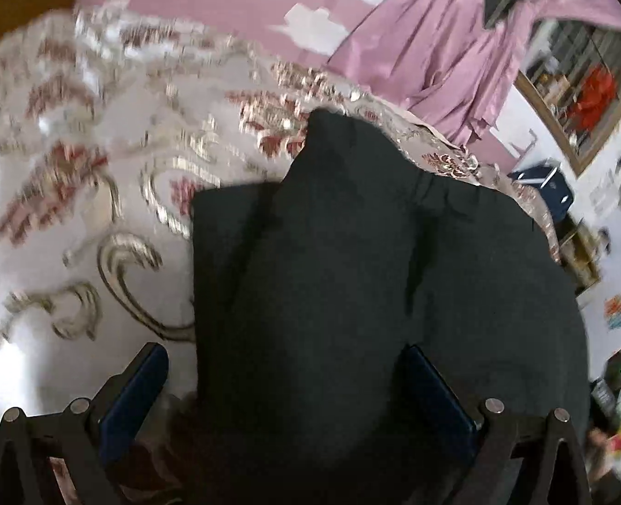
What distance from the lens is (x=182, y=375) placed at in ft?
0.341

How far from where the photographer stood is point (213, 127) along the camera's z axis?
23.3 cm

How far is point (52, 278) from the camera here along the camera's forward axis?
9.8 centimetres

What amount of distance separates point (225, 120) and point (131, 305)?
21.5 centimetres

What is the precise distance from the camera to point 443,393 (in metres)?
0.076

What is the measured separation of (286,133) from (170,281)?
23.4 centimetres

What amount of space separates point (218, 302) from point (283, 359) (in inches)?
1.84

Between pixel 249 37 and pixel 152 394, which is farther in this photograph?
pixel 249 37

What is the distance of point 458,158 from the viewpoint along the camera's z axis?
0.908 m

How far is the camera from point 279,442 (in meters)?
0.076

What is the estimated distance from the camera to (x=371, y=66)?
81.7 cm

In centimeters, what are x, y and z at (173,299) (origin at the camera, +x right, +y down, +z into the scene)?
(-6.5, 2.2, 12.2)

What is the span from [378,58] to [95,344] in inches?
41.37

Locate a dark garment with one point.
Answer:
[360, 276]

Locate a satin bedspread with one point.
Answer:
[38, 230]

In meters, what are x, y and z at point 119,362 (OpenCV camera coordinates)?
(-0.076, 0.044, 0.089)

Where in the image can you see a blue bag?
[544, 184]

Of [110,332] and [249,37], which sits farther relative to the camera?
[249,37]

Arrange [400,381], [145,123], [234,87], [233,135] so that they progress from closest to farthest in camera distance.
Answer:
[400,381] → [145,123] → [233,135] → [234,87]

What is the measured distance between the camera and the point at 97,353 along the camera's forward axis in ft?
0.278
